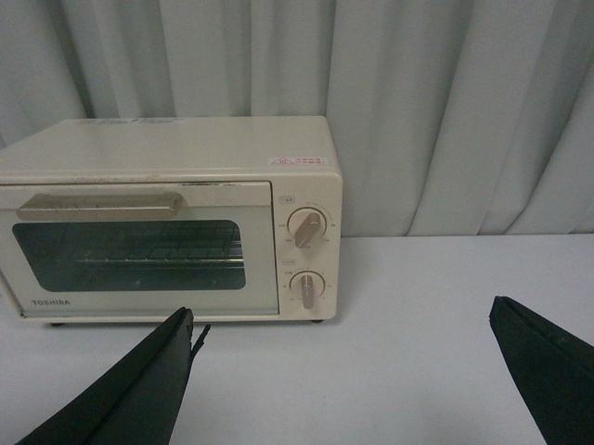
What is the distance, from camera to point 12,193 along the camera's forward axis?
0.33 m

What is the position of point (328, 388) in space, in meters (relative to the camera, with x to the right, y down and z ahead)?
(0.031, 0.164, 0.373)

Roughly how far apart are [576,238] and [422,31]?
0.44 metres

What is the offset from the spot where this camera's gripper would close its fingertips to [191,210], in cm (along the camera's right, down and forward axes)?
(-10.5, -3.7, 23.8)

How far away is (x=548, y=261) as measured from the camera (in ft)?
1.82

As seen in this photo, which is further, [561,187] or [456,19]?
[561,187]

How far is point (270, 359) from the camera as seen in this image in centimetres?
40.5

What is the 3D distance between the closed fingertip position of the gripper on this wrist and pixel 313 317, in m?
0.32

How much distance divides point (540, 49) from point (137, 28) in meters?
0.47

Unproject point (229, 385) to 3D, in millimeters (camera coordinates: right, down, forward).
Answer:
(-70, 163, 378)

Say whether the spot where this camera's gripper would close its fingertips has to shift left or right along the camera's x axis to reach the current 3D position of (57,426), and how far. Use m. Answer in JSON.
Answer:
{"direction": "left", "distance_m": 0.048}

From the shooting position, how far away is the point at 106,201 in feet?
1.03

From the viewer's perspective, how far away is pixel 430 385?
1.235 feet

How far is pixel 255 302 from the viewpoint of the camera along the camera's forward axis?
0.40 metres

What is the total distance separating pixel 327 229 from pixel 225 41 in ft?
0.88

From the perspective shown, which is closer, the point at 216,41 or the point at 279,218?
the point at 279,218

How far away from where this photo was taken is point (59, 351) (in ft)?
1.36

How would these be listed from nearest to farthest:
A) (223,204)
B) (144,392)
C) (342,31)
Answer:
(144,392), (223,204), (342,31)

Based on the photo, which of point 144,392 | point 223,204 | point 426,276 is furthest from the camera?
point 426,276

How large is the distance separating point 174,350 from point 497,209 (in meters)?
0.60

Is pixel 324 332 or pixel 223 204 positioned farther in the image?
pixel 324 332

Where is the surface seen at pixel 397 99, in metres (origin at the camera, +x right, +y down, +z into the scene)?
(0.130, -0.166, 0.480)

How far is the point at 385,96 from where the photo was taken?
477 mm

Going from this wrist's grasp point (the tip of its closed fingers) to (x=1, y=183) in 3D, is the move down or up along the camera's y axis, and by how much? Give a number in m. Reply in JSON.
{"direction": "up", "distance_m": 0.061}

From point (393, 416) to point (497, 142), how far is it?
14.46 inches

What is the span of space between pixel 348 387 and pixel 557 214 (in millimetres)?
452

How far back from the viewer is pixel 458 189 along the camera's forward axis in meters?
0.54
